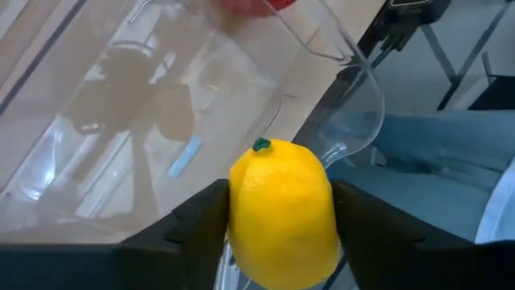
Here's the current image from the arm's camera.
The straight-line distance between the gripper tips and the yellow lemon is 0.9 inches.
